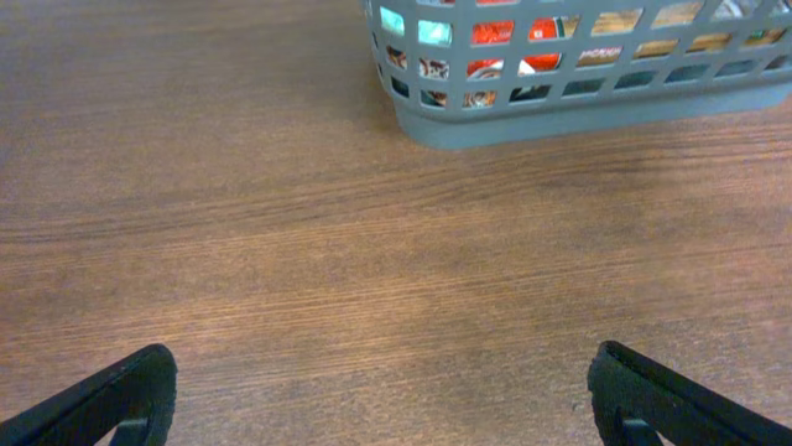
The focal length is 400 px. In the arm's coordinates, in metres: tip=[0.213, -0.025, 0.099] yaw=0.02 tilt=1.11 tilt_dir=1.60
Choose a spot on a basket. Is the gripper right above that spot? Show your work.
Basket: pixel (504, 69)
Where the gripper would land: below the image
Offset right in the image ≈ 0.062 m
Offset up in the image ≈ 0.185 m
Image right, in the arm's axes = (cos(yaw), sin(yaw)) = (cos(0.02), sin(0.02)) = (1.000, 0.020)
Image up, in the arm's axes = (-sin(yaw), cos(yaw)) = (-0.020, 1.000)
Move = offset right · image right + offset up · image up = 0.062 · (1.000, 0.020) + 0.185 · (-0.020, 1.000) = (0.058, 0.186) m
New position = tip + move = (0.213, -0.025) + (0.058, 0.186) = (0.271, 0.161) m
Distance to move = √(0.058² + 0.186²) = 0.195 m
Lined up (within 0.02 m)? 0.195 ≥ 0.02, so no
